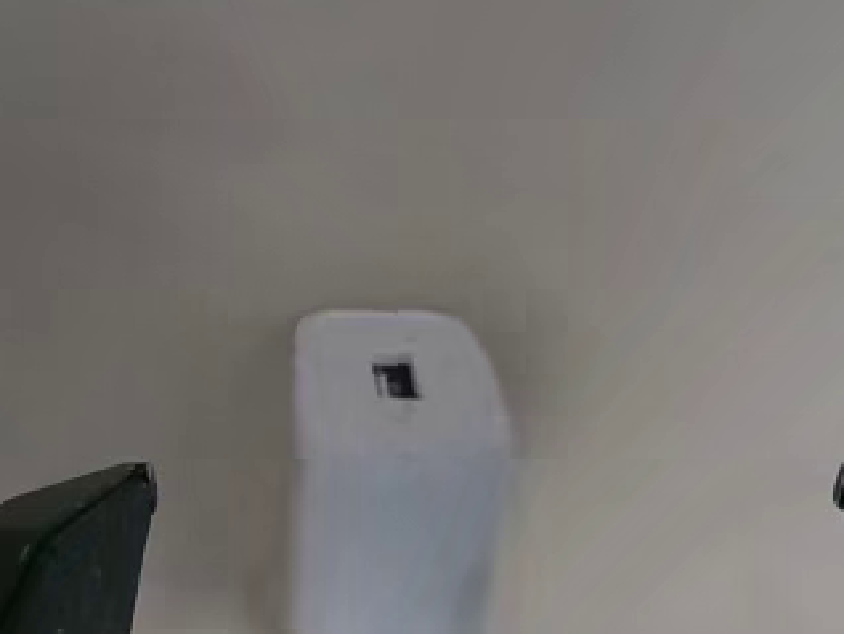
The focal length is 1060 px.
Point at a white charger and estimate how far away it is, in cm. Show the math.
Pixel: (396, 547)
Opposite edges: (293, 545), (498, 547)
Span in the image = sqrt((498 - 293)^2 + (547 - 545)^2) = 205 px
Physical span: about 2.1 cm
Distance from the camera = focal length * physical span / span in the image = 1060 * 2.1 / 205 = 10.9 cm
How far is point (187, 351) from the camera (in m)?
0.12
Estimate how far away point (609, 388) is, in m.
0.13
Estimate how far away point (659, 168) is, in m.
0.12
